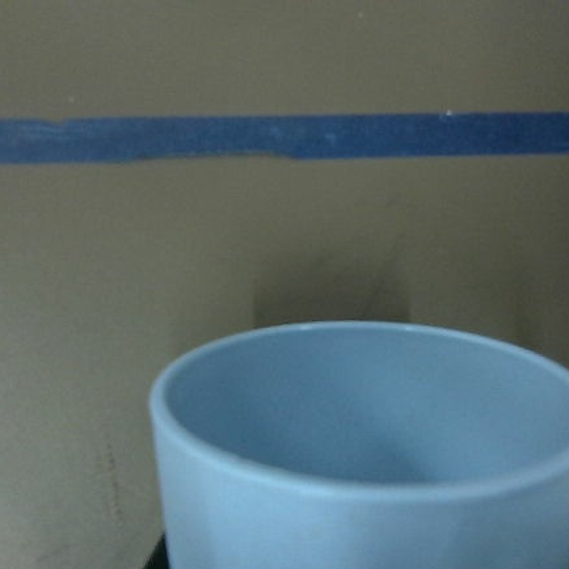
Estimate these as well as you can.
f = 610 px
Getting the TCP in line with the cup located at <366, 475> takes four millimetres to the left and twenty-one millimetres up.
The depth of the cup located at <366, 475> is one hundred forty-seven millimetres.
